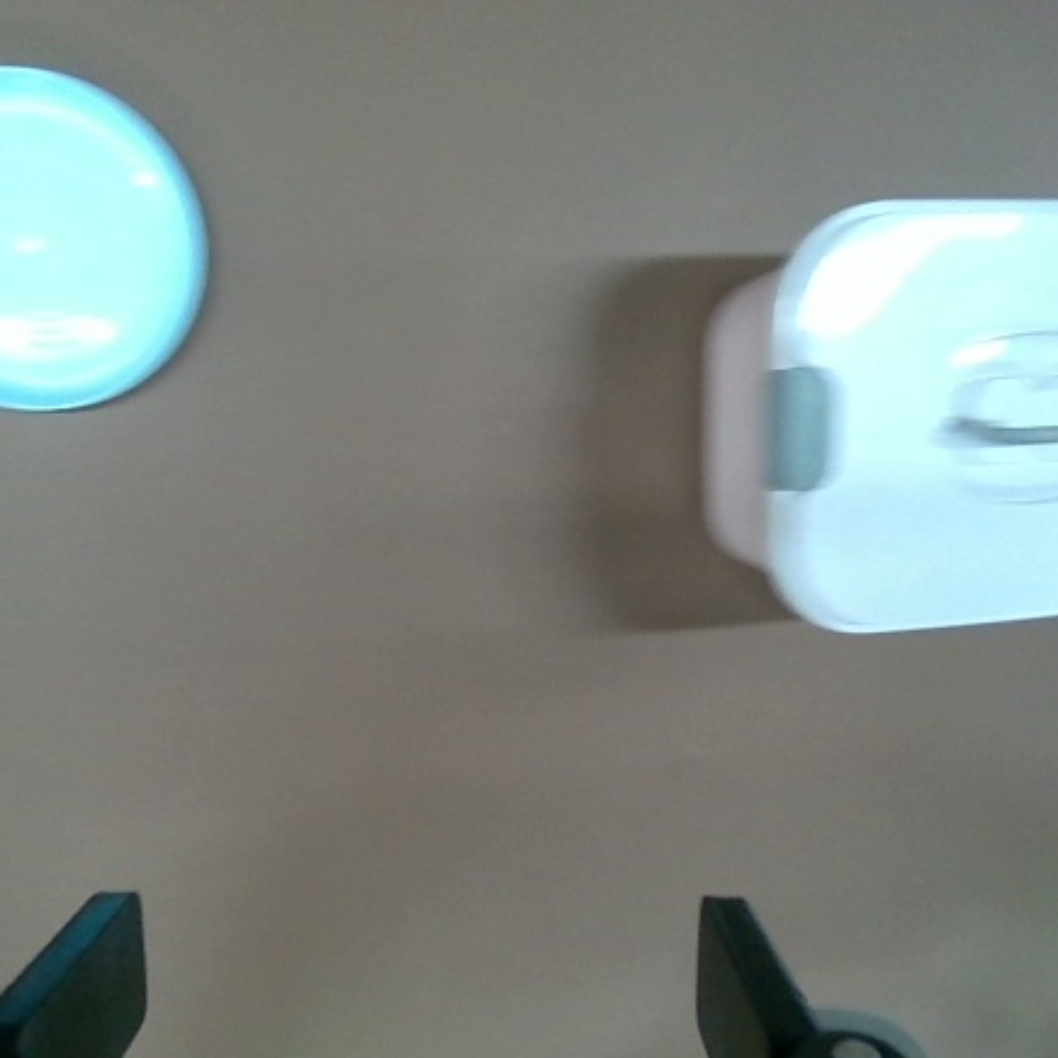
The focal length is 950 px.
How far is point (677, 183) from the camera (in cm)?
62.5
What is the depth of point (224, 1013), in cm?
65.9
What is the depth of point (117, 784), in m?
0.613
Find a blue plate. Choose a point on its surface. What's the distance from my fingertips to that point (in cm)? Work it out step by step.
Where the fingertips would meet: at (420, 950), depth ≈ 16.4 cm
Blue plate: at (20, 220), depth ≈ 54.0 cm
Forward = object depth − fingertip depth = 54.0 − 16.4 = 37.6 cm
Right of the fingertips ≈ -25.5 cm
Down from the fingertips ≈ -27.8 cm
Total distance = √(forward² + right² + down²) = √(37.6² + (-25.5)² + (-27.8)²) = 53.3 cm
